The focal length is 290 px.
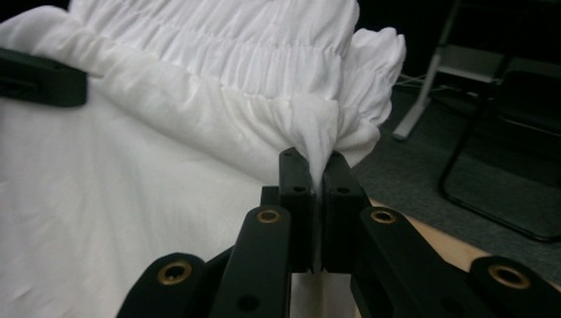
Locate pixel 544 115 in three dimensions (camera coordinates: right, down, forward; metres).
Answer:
(0.834, -0.135, 0.901)

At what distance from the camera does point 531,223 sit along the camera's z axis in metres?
1.12

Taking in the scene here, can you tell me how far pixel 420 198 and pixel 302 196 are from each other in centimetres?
130.1

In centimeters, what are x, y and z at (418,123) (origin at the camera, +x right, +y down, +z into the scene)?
(78.3, -19.6, 161.8)

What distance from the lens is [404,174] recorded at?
133.3 centimetres

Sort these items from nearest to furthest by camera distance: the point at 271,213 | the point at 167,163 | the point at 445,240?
1. the point at 271,213
2. the point at 167,163
3. the point at 445,240

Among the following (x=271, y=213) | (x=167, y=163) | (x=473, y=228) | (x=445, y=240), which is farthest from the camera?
(x=473, y=228)

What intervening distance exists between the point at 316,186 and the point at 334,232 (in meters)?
0.02

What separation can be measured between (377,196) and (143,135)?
119.8 cm

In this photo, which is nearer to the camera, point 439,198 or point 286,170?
point 286,170

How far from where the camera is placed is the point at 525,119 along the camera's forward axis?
0.92 metres

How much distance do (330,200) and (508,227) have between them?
137.1cm

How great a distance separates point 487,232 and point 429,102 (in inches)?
36.19

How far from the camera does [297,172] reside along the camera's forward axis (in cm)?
9.1

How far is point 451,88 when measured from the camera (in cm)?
181.6

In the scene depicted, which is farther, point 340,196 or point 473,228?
point 473,228

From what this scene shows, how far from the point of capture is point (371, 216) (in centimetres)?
7.3

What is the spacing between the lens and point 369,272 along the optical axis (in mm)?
74

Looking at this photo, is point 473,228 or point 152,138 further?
point 473,228

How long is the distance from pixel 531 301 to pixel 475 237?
127.3cm

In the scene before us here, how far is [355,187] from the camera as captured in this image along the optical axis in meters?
0.08

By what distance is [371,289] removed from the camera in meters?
0.07

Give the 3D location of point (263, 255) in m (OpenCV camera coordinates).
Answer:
(-0.003, 0.020, 0.060)
